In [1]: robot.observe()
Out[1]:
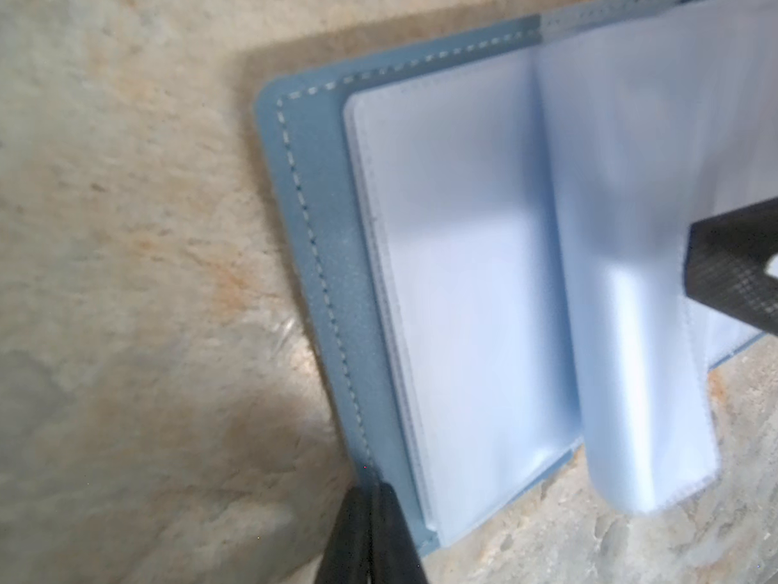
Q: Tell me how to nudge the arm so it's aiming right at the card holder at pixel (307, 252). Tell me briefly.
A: Shift it 1.0 centimeters to the left and 5.4 centimeters up.
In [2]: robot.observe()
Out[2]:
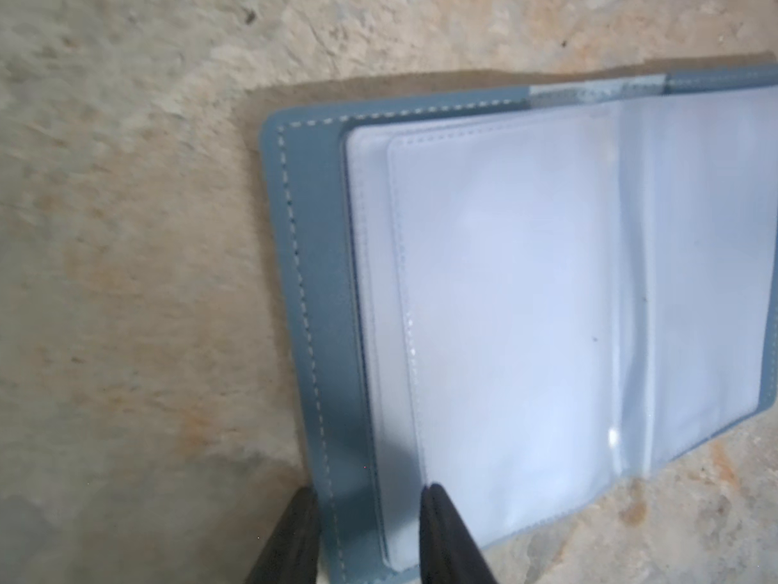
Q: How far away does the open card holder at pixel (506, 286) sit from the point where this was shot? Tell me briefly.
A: Maybe 10.1 centimeters.
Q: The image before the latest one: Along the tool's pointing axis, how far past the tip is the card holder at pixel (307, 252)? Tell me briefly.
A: Looks like 0.9 centimeters.
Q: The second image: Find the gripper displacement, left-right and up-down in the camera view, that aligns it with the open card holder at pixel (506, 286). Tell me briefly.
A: The offset is 3.4 centimeters to the right and 3.8 centimeters up.
